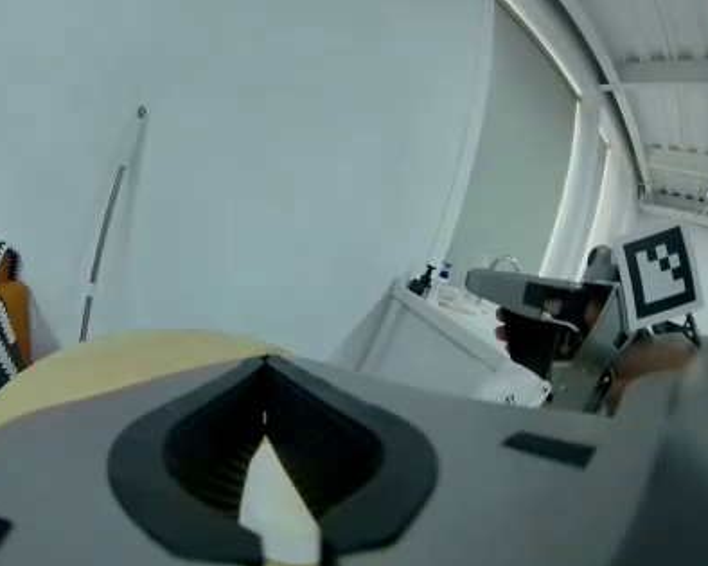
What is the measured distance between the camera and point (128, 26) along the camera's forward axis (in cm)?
34.2

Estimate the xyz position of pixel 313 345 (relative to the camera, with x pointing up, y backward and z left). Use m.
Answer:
(-0.245, -1.056, 0.148)

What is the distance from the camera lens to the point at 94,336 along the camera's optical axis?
2.060 feet

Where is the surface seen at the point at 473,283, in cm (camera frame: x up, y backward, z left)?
(-0.2, -25.3, -10.8)

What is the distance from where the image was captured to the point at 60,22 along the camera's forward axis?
220 mm

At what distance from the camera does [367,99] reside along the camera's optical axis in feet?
2.55

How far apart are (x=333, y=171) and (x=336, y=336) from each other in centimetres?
62.6

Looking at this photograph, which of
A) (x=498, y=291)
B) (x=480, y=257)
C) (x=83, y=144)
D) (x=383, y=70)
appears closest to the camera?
(x=498, y=291)

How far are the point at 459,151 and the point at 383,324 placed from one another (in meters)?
0.76

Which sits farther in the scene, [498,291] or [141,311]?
[141,311]

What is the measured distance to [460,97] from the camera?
967 millimetres

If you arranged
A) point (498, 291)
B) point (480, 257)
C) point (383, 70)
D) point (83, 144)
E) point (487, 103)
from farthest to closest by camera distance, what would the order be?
point (480, 257), point (487, 103), point (383, 70), point (83, 144), point (498, 291)

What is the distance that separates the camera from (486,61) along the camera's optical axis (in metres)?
0.98

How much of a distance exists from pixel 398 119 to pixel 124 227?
95.7 centimetres

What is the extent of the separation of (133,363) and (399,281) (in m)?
0.95

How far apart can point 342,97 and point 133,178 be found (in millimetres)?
681

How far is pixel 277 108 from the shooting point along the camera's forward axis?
25.68 inches

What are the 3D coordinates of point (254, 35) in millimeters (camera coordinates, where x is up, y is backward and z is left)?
(696, -529, 235)

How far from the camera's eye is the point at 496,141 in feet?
3.77

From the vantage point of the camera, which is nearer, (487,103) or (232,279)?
(232,279)

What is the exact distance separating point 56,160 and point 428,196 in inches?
49.82

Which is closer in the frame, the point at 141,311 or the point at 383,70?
the point at 141,311

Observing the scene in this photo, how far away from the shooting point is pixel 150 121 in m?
0.49
